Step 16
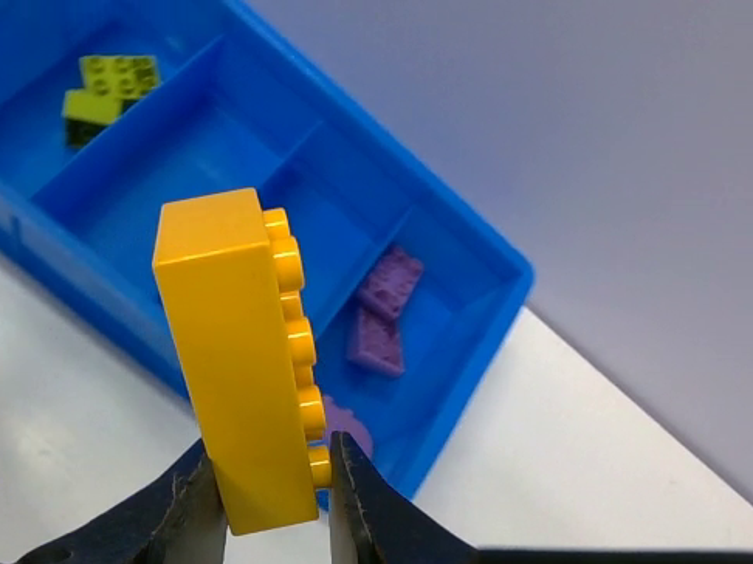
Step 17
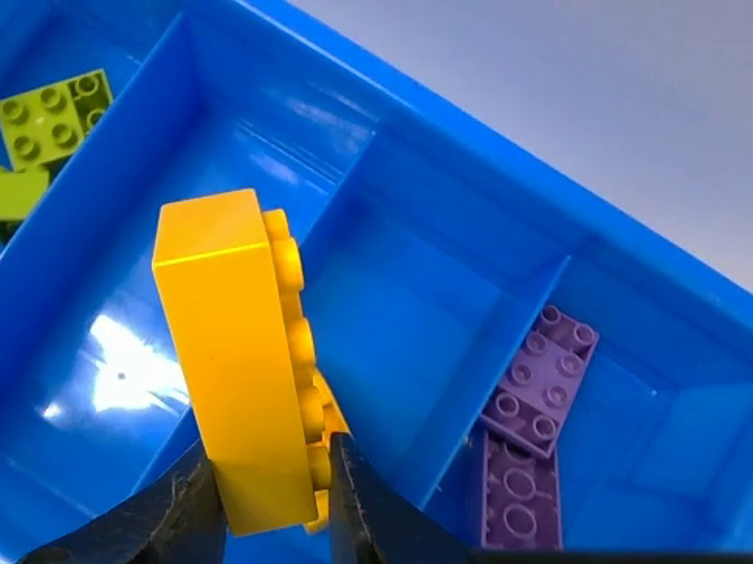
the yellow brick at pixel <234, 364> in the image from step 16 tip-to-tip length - 6.9 centimeters.
